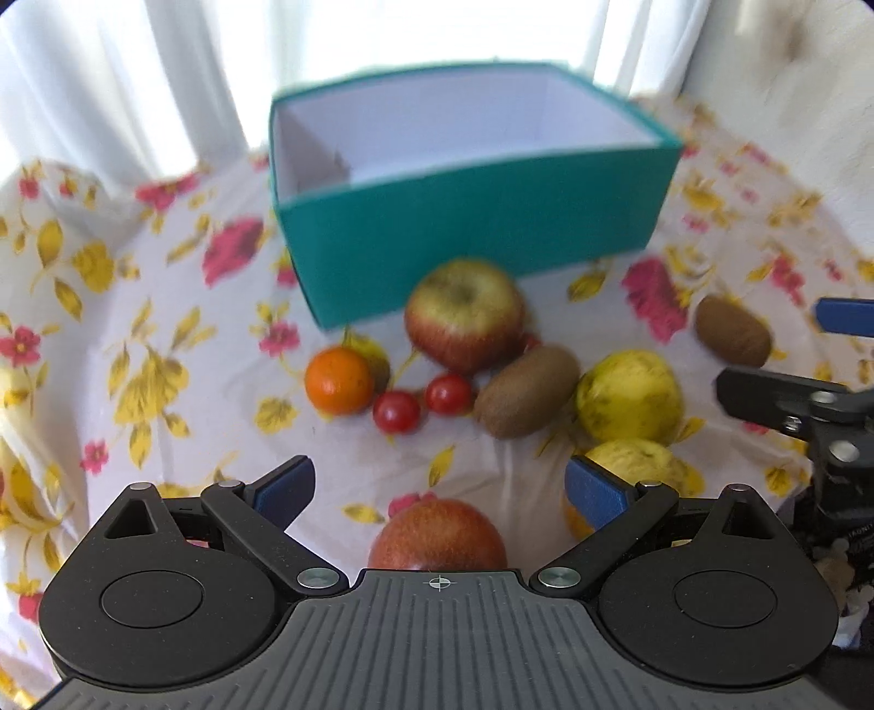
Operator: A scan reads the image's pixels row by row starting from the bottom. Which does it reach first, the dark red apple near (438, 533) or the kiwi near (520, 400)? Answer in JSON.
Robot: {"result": "the dark red apple"}
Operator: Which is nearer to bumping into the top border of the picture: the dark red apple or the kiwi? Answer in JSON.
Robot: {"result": "the kiwi"}
